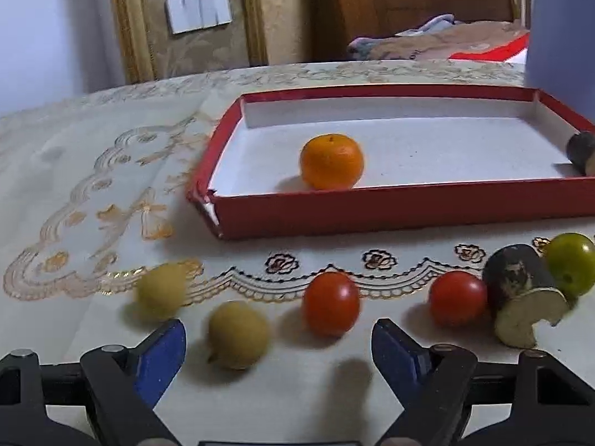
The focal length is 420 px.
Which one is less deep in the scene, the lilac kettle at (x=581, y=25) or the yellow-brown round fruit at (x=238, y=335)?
The closer one is the yellow-brown round fruit.
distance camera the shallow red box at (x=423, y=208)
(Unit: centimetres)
The shallow red box at (x=423, y=208) sits about 23 cm away.
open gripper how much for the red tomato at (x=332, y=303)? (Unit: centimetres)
Maybe 3 cm.
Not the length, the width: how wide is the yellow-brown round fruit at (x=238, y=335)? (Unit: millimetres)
Close to 27 mm.
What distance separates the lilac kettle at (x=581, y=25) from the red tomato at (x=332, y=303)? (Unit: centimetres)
Roughly 45 cm.
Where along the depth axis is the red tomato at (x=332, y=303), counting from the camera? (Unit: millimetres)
Estimated at 180 mm.
